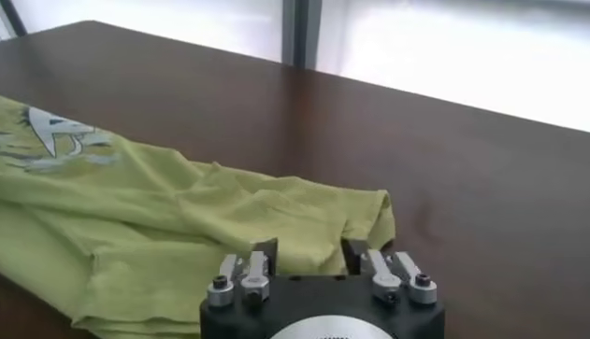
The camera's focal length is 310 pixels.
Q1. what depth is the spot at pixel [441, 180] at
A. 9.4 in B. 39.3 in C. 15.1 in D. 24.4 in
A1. C.

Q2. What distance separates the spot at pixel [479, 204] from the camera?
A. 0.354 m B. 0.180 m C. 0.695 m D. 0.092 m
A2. A.

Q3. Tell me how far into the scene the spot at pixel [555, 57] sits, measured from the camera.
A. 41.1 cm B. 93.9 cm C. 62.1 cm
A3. C.

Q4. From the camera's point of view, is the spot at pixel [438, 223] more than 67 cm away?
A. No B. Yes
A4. A.

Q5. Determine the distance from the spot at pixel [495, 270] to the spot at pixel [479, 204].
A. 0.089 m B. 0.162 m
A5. A.

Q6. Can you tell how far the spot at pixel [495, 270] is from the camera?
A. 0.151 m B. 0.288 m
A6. B.

